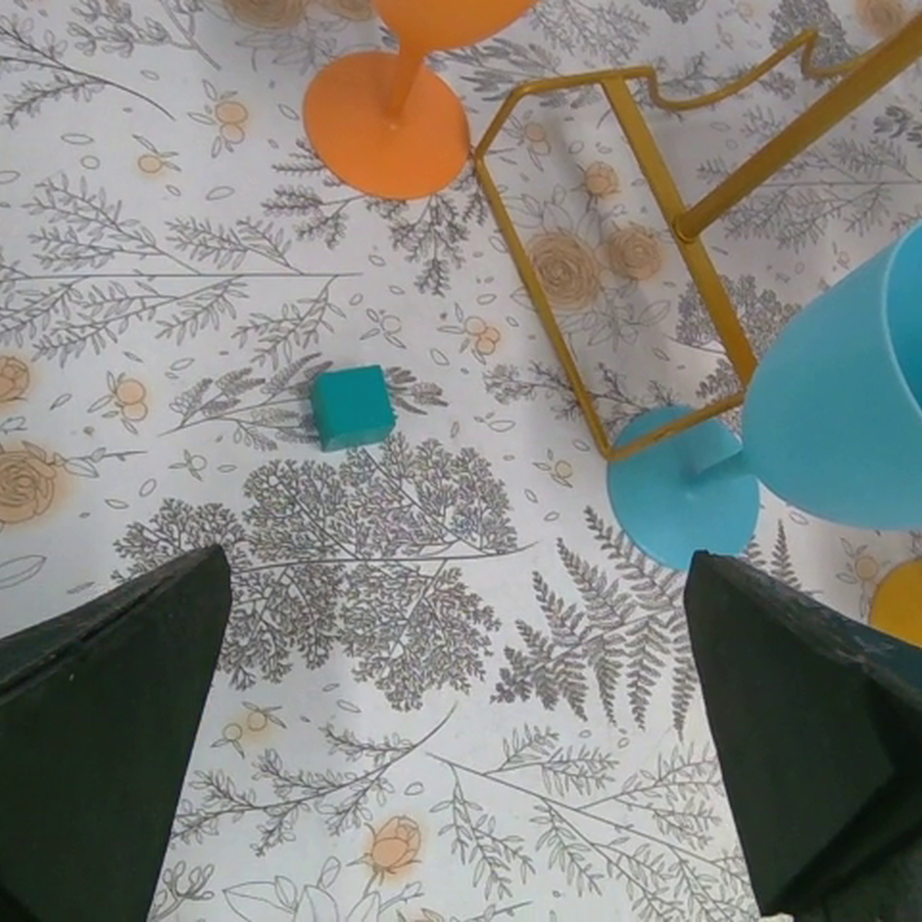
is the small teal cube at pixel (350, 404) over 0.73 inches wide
Yes
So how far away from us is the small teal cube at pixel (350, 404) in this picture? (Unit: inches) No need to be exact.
About 12 inches
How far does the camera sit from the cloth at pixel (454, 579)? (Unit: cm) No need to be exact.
About 33 centimeters
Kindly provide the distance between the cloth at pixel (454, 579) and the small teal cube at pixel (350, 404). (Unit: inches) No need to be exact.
About 3 inches
